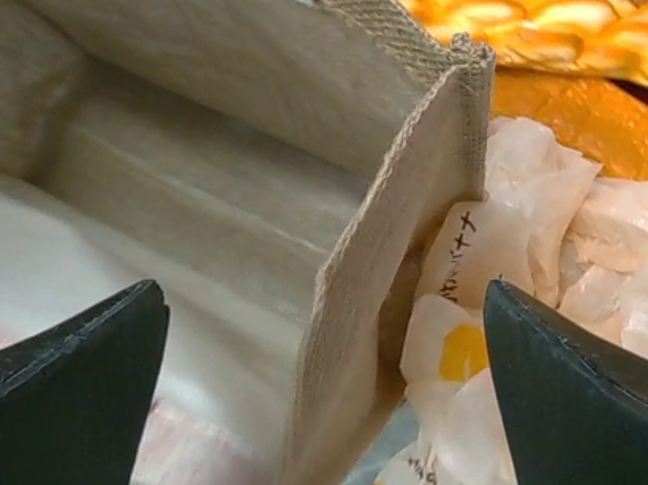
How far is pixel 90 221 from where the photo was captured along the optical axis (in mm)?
466

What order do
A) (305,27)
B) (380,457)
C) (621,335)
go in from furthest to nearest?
(380,457), (621,335), (305,27)

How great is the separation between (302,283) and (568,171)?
19.1 cm

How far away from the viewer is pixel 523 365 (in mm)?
115

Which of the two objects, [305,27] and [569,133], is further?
[569,133]

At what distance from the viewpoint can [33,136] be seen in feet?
1.52

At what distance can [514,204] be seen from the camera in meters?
0.30

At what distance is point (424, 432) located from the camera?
308 mm

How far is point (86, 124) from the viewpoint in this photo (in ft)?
1.59

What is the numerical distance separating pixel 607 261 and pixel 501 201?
3.14 inches

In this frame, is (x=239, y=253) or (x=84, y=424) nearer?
(x=84, y=424)

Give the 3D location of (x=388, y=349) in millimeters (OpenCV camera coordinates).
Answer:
(33, 55, 318)

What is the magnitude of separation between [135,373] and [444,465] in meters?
0.21

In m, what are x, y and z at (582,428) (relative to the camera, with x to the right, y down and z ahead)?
(0.037, 0.026, 0.087)

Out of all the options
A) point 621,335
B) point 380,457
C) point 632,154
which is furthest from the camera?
point 380,457

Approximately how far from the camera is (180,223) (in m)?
0.46

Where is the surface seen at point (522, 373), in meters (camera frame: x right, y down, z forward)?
(0.037, 0.025, 0.116)

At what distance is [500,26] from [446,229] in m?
0.14

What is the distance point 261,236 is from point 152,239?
8.3 cm

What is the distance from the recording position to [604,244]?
0.33 meters

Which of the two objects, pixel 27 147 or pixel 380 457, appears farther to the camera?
pixel 27 147

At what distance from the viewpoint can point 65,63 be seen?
1.526 ft

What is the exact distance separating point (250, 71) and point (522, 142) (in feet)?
0.50
